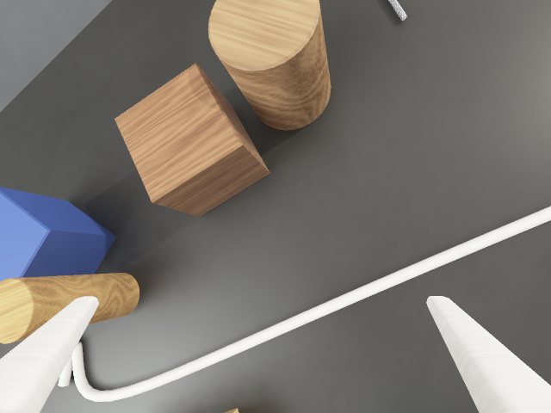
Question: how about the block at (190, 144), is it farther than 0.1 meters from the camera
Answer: yes

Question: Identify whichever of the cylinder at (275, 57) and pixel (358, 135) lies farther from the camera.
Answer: pixel (358, 135)

